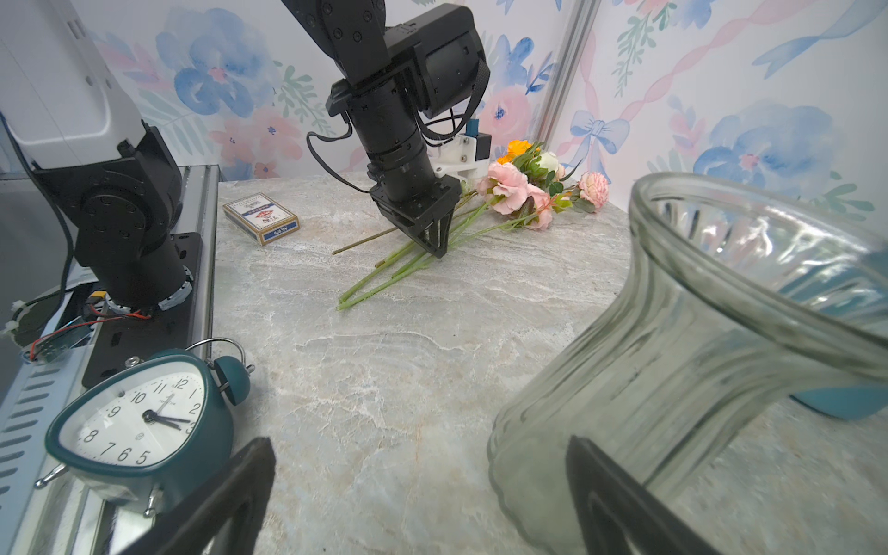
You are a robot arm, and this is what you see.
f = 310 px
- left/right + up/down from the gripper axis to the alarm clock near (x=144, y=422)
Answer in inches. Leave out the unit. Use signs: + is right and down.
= (-6.9, 3.2)
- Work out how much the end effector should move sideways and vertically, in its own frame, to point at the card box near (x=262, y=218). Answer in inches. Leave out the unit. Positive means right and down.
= (-8.2, 1.4)
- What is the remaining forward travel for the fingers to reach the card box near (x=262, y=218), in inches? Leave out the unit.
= 13.7
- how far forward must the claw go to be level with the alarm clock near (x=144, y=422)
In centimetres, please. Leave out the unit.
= 8.0
